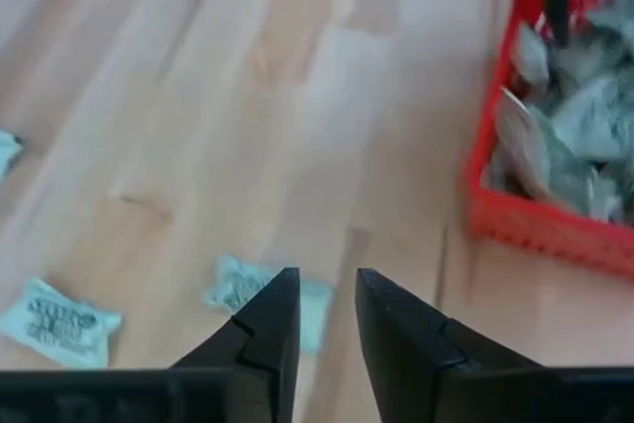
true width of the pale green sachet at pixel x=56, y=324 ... 26mm.
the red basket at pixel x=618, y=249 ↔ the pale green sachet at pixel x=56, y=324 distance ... 226mm.
